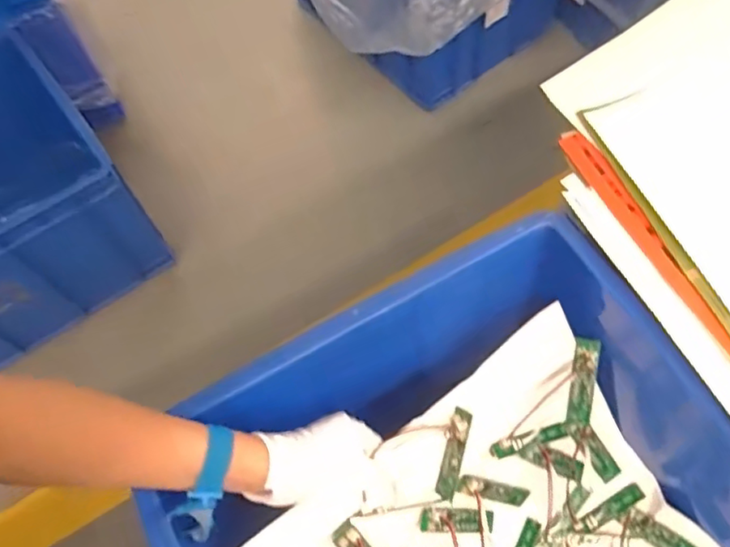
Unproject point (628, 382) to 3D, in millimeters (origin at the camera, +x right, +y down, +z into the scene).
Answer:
(258, 106, 548)

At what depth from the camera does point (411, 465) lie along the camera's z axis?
18.92 inches

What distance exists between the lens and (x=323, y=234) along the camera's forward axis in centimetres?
148.4

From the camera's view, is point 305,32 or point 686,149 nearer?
point 686,149

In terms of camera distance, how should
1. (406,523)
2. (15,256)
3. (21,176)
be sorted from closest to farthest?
(406,523), (15,256), (21,176)

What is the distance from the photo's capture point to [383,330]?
506 mm

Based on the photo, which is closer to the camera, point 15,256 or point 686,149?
point 686,149

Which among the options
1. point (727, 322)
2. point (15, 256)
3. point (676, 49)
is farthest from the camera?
point (15, 256)

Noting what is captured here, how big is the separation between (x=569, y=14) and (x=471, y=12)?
429 mm

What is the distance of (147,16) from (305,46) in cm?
37.9

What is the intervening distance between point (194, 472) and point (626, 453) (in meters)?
0.406

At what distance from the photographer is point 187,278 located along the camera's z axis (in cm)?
149.0

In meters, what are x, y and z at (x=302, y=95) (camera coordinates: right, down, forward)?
(-0.141, -0.414, 1.445)

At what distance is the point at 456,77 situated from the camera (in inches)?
53.87

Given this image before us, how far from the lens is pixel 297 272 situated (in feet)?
4.923

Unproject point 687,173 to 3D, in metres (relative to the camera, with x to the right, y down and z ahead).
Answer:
(0.300, -0.092, 0.531)

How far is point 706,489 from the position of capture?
530 mm

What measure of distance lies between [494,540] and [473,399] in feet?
0.507

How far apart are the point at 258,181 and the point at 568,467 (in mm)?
1120

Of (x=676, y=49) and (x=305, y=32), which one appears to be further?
(x=305, y=32)

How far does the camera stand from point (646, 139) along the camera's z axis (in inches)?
21.13

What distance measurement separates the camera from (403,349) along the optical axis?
55.0 cm

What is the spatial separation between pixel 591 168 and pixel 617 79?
125mm
